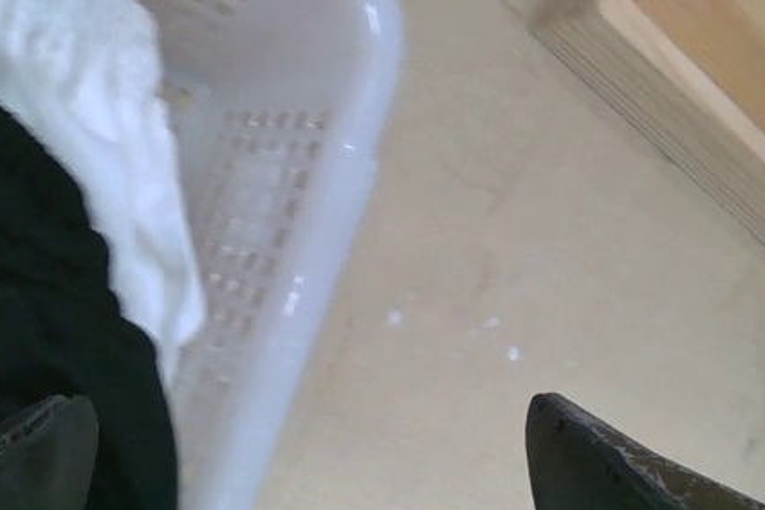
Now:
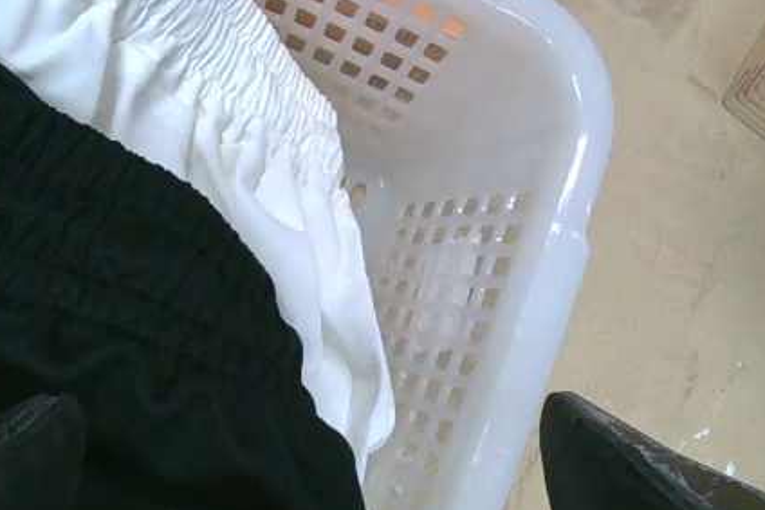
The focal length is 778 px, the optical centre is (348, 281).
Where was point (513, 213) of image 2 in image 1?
[314, 131]
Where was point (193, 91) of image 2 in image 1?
[2, 1]
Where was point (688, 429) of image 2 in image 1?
[480, 319]
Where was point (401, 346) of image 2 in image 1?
[215, 248]
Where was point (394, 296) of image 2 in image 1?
[211, 199]
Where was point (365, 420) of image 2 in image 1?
[174, 318]
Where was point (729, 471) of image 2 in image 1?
[514, 355]
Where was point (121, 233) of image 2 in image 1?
out of view
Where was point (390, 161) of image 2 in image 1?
[212, 69]
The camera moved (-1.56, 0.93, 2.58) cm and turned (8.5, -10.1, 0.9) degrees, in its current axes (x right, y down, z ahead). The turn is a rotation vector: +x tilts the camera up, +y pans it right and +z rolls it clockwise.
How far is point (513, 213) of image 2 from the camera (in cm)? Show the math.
In image 1: (314, 131)
Lens distortion: small
Without the rotation = (314, 131) rotated by (-8.5, 10.1, -0.9) degrees = (450, 247)
Parallax in x = 450 - 513 = -63 px
Pixels from centre = 450 - 348 = 102 px
Depth = (focal length * move right - pixels from centre * move ahead) / parallax = (778 * (-1.56) - 102 * 2.58) / (-63) = (-1213.68 - 263.16) / (-63) = -1476.84 / (-63) = 23.4 cm
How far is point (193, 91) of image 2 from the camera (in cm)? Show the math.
In image 1: (2, 1)
Lens distortion: small
Without the rotation = (2, 1) rotated by (-8.5, 10.1, -0.9) degrees = (163, 142)
Parallax in y = 142 - 91 = 51 px
Pixels from centre = 142 - 281 = -139 px
Depth = (focal length * move down - pixels from centre * move ahead) / parallax = (778 * 0.93 - (-139) * 2.58) / 51 = (723.54 - (-358.62)) / 51 = 1082.16 / 51 = 21.2 cm
